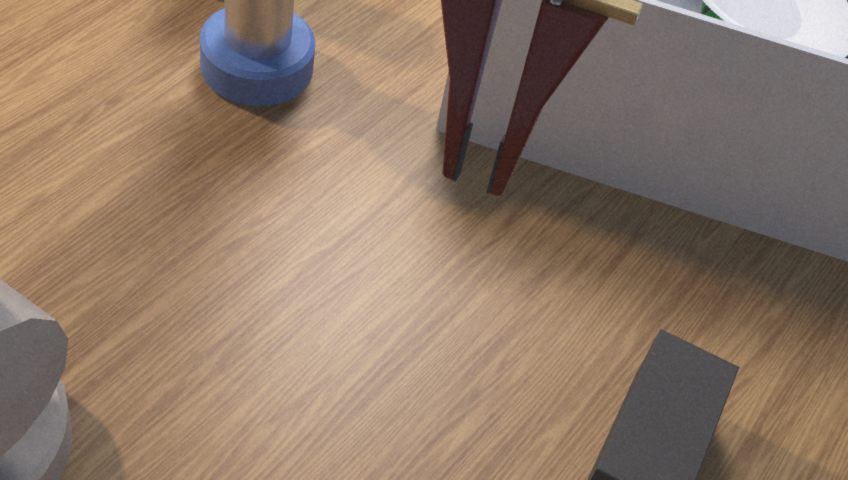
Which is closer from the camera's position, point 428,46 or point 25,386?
point 25,386

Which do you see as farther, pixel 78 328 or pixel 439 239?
pixel 439 239

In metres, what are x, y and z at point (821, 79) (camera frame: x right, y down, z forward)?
(0.259, -0.105, 0.731)

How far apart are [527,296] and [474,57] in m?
0.300

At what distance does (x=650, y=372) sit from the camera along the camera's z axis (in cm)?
68.5

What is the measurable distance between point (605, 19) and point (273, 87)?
0.407 meters

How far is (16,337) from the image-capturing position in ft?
1.761

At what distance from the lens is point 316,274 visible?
764 millimetres

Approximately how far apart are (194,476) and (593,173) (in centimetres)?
37.8

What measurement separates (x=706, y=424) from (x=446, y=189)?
267 millimetres

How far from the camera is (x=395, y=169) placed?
2.740ft

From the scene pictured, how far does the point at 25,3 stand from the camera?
2.918 ft

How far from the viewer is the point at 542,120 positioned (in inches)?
32.57

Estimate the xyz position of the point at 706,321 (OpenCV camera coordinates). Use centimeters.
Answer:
(19.9, 5.7, 78.7)

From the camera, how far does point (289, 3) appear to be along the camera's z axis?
81.4 centimetres

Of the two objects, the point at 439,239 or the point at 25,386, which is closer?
the point at 25,386

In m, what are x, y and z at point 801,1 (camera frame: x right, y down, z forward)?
(0.307, -0.194, 0.911)

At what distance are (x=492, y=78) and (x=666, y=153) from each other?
0.138 meters

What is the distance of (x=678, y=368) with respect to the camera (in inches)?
27.15

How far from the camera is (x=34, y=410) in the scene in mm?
590

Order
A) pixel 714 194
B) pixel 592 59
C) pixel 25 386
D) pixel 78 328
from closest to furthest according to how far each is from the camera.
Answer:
1. pixel 25 386
2. pixel 78 328
3. pixel 592 59
4. pixel 714 194

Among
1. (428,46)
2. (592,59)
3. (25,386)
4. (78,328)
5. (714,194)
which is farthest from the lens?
(428,46)

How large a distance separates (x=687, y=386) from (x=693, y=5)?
45.0 cm
